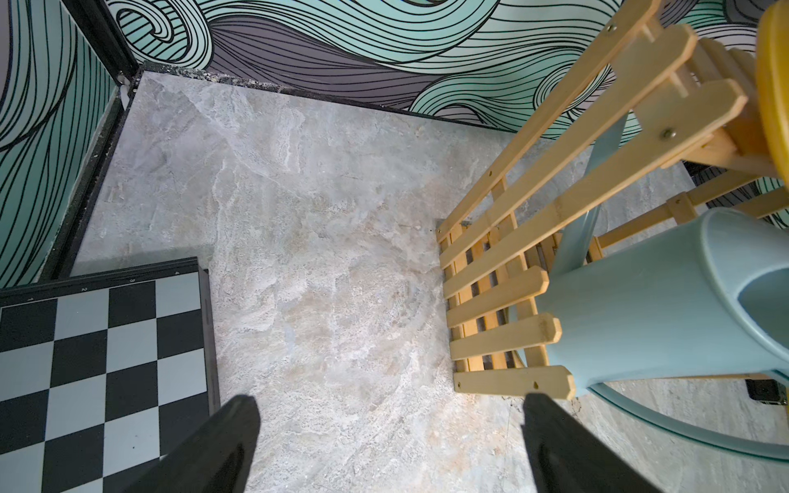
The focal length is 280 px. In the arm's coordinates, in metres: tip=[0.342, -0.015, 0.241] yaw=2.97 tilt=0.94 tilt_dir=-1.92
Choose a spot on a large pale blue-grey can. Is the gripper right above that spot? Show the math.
Large pale blue-grey can: pixel (641, 307)
Where the gripper would land: (339, 397)
Gap right in the image ≈ 0.225 m
Gap up in the image ≈ 0.061 m
Image right, in the arm's axes = (cos(yaw), sin(yaw)) = (cos(2.97), sin(2.97)) = (-0.985, 0.171)
Image up, in the arm's axes = (-sin(yaw), cos(yaw)) = (-0.171, -0.985)
Move = gap right · image right + gap up · image up = 0.225 · (-0.985, 0.171) + 0.061 · (-0.171, -0.985) = (-0.232, -0.022) m
Target = tip + move = (0.342, -0.015) + (-0.232, -0.022) = (0.110, -0.037) m
Length of the move = √((-0.232)² + (-0.022)²) = 0.233 m
Lined up (within 0.02 m)? 0.233 ≥ 0.02, so no
